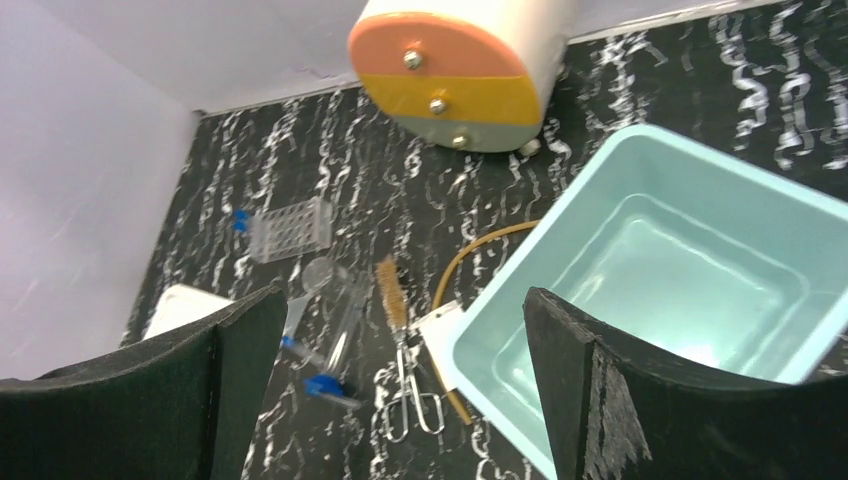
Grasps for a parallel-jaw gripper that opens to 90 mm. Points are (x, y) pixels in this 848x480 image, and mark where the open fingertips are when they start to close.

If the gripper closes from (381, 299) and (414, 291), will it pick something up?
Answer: Yes

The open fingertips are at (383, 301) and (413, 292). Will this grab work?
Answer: Yes

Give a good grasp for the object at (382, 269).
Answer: [[377, 303], [417, 280]]

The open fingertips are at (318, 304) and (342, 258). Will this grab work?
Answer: Yes

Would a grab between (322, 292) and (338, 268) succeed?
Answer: No

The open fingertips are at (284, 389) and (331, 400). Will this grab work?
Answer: No

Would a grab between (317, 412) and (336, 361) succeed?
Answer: Yes

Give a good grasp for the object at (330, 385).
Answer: [[322, 405], [330, 368]]

